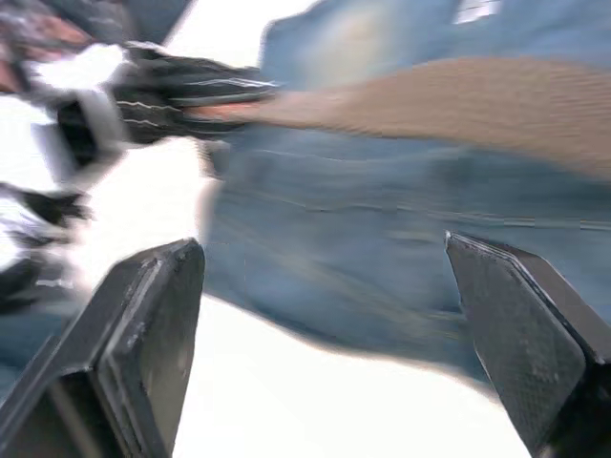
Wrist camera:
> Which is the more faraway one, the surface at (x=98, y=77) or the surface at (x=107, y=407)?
surface at (x=98, y=77)
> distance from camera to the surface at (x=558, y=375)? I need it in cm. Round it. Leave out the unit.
6
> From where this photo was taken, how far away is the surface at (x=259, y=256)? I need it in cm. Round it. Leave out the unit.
29
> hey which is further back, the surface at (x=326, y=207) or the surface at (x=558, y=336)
surface at (x=326, y=207)
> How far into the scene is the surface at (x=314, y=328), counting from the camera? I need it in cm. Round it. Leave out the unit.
23
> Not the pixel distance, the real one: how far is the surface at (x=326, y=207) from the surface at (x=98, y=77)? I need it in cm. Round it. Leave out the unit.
16
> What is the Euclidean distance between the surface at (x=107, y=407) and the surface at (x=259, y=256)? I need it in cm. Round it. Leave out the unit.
24
